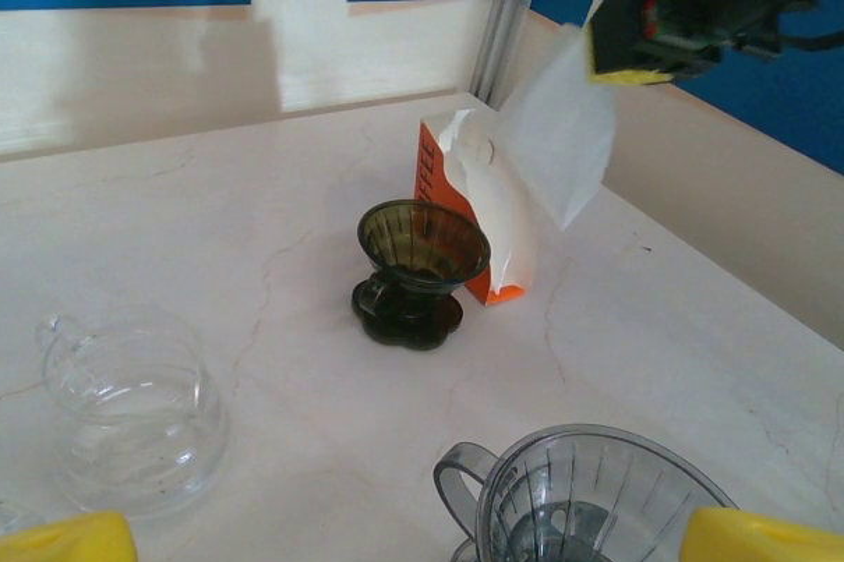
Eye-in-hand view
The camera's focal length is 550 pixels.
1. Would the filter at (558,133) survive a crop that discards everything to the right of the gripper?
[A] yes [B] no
[B]
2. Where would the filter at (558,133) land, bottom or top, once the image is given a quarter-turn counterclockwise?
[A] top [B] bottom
[A]
